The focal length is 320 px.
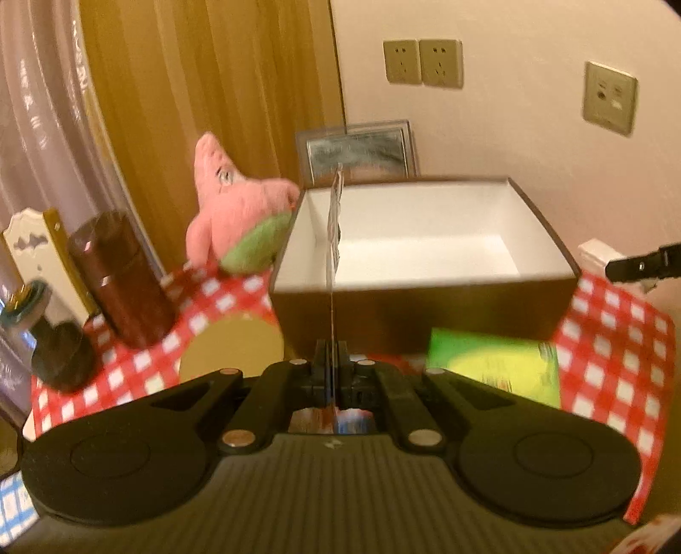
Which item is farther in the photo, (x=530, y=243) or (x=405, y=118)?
(x=405, y=118)

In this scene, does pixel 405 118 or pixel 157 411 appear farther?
pixel 405 118

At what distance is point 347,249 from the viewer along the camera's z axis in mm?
542

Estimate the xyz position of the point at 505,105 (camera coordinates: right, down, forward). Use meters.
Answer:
(0.280, -0.268, 0.412)

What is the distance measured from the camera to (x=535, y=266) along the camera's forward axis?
14.93 inches

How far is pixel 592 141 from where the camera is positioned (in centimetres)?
32.3

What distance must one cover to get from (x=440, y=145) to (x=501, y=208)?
177mm

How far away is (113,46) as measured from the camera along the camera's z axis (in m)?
0.314

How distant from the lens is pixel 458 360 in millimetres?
259

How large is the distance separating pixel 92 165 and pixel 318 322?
4.137 ft

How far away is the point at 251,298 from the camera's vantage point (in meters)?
0.482

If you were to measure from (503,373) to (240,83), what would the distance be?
60.1 centimetres

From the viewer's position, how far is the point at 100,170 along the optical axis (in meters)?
1.002

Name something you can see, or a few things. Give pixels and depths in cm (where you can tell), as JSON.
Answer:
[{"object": "thin brown sachet", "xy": [334, 239]}, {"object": "open brown box", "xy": [425, 294], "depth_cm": 29.5}]

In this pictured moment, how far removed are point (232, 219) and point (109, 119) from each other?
27.7 centimetres

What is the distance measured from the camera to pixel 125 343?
0.411m

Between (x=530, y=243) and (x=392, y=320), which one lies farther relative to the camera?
(x=530, y=243)

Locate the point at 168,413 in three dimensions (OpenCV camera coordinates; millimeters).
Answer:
(-39, 34, 62)
